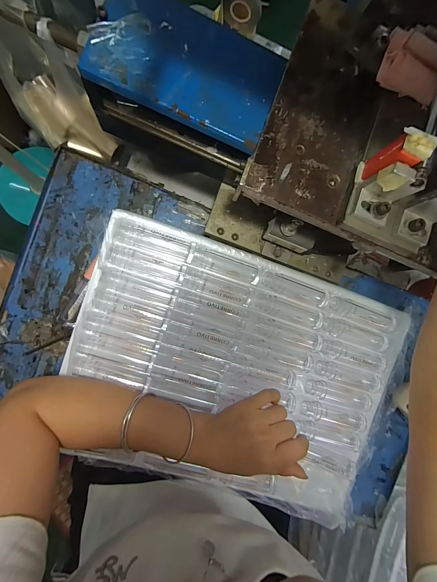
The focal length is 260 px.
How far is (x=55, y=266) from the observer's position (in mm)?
359

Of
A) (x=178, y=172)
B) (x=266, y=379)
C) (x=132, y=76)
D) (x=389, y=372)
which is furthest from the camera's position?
(x=178, y=172)

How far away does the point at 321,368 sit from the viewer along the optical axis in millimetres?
343

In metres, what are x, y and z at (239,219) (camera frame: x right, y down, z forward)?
(0.028, -0.094, 0.338)

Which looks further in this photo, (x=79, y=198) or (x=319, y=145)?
(x=79, y=198)

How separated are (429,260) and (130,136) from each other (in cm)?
37.1

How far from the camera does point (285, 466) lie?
26.5 cm

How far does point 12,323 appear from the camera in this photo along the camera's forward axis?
0.355 m

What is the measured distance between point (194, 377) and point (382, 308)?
269 millimetres

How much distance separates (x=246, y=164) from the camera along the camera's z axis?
0.224 metres

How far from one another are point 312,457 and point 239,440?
14.7cm

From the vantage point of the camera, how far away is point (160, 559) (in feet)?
0.577

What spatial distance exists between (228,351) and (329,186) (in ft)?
0.717

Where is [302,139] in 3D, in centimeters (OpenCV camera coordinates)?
(7.5, -13.6, 23.2)

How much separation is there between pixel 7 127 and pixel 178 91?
2.793 ft

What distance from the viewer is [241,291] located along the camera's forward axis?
1.118ft

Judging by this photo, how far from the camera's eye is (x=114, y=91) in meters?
0.235

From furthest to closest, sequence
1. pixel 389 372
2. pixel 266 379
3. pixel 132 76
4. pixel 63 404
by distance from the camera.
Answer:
pixel 389 372, pixel 266 379, pixel 63 404, pixel 132 76

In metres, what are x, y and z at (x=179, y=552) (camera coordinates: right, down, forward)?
(-0.029, 0.189, 0.186)

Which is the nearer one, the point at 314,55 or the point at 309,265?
the point at 314,55

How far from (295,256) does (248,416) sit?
208 mm

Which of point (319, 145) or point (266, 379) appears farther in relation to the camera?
point (266, 379)

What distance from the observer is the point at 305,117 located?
0.233 m
